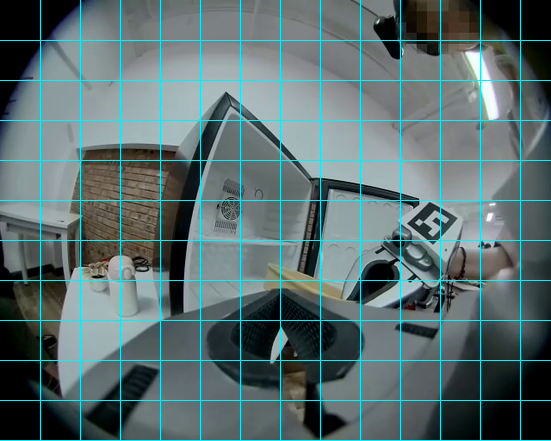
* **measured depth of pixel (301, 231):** 18.3 inches
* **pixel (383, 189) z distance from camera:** 15.4 inches
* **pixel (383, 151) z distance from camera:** 44.0 inches
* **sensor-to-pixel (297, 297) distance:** 3.7 inches
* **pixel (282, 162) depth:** 13.6 inches
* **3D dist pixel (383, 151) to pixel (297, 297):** 70.6 inches
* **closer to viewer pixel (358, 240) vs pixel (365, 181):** pixel (358, 240)
